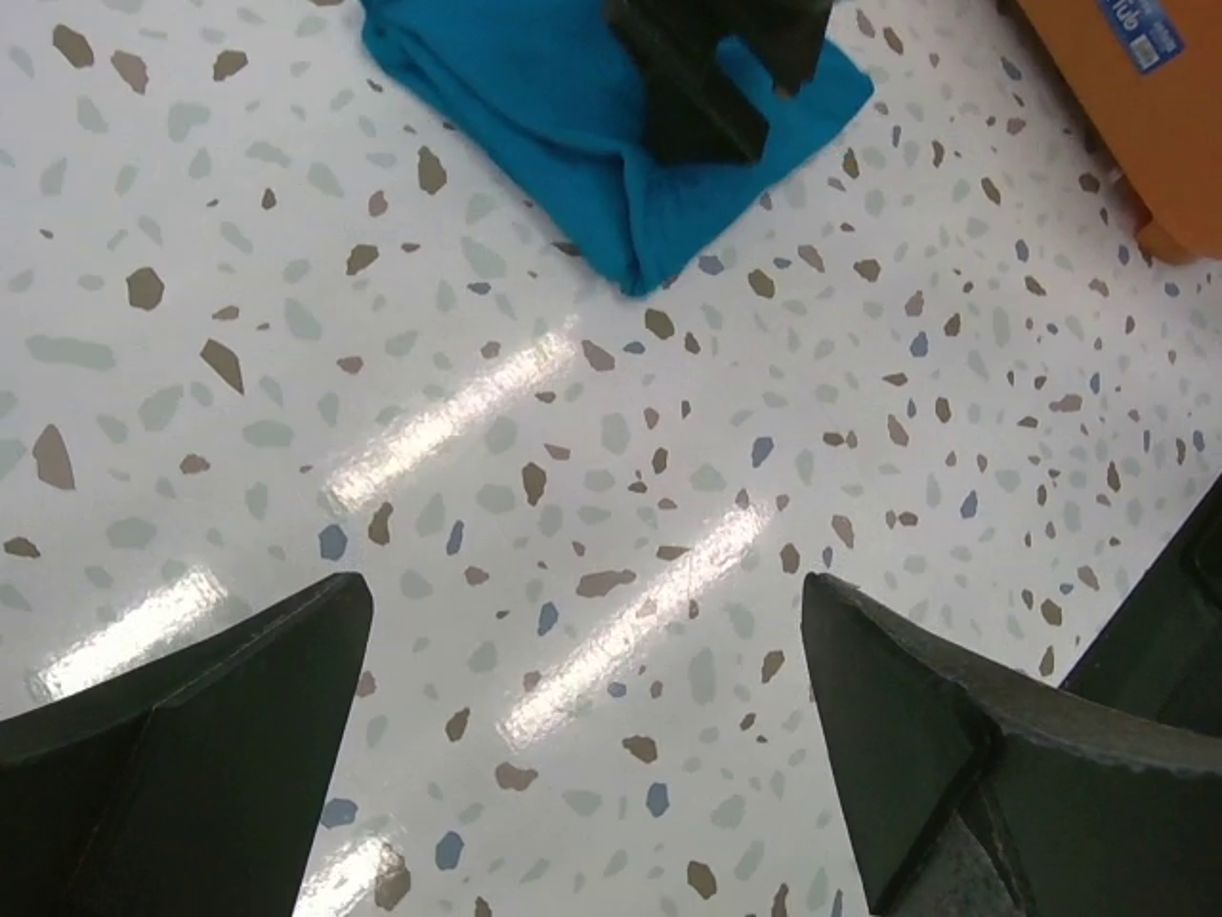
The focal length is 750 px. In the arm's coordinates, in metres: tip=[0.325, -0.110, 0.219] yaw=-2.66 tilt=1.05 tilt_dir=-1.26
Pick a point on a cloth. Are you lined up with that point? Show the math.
Cloth: pixel (531, 75)
Going straight down, the gripper lands at: (464, 594)
Offset right in the picture ≈ 0.021 m
Offset up in the picture ≈ 0.267 m
Picture right, in the arm's axes = (cos(yaw), sin(yaw)) = (cos(-2.66), sin(-2.66)) = (-0.886, -0.463)
Picture up, in the arm's axes = (-sin(yaw), cos(yaw)) = (0.463, -0.886)
Move = offset right × picture right + offset up × picture up = 0.021 × (-0.886, -0.463) + 0.267 × (0.463, -0.886) = (0.105, -0.246) m
Target = tip + move = (0.325, -0.110) + (0.105, -0.246) = (0.430, -0.356) m
Length of the move = √(0.105² + (-0.246)²) = 0.267 m
Lined up (within 0.02 m)? 0.267 ≥ 0.02, so no
